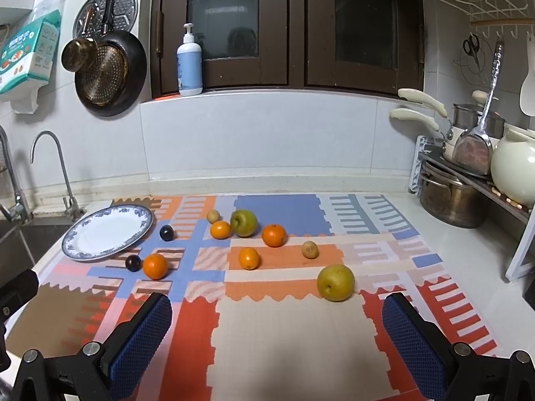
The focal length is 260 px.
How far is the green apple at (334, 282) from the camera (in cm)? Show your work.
Physical size ≈ 4.8 cm
Edge pixels: (316, 282), (355, 282)
Apparent size = 355 - 316 = 39 px
Distance = focal length × physical size / apparent size = 260 × 4.8 / 39 = 32.0 cm
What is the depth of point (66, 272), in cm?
33.3
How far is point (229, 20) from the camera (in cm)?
49.7
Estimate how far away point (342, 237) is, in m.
0.450
